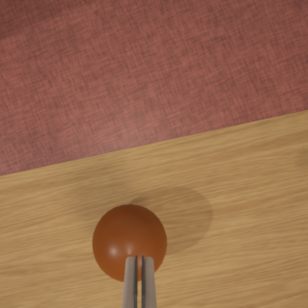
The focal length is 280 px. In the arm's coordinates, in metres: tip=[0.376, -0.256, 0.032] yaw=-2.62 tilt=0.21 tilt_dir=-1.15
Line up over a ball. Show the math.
Ball: at (128, 239)
Going straight down, the gripper lands at: (137, 221)
Error right in the image ~ -0.007 m
Error up in the image ~ -0.011 m
Image right, in the arm's axes = (cos(yaw), sin(yaw)) = (cos(-2.62), sin(-2.62)) = (-0.867, -0.498)
Image up, in the arm's axes = (-sin(yaw), cos(yaw)) = (0.498, -0.867)
Move = error right * image right + error up * image up = -0.007 * (-0.867, -0.498) + (-0.011) * (0.498, -0.867) = (0.001, 0.013) m
Goal = tip + move = (0.376, -0.256) + (0.001, 0.013) = (0.377, -0.243) m
Length of the move = sqrt(0.001**2 + 0.013**2) = 0.013 m
Lined up to begin with (within 0.02 m)? 0.013 < 0.02, so yes
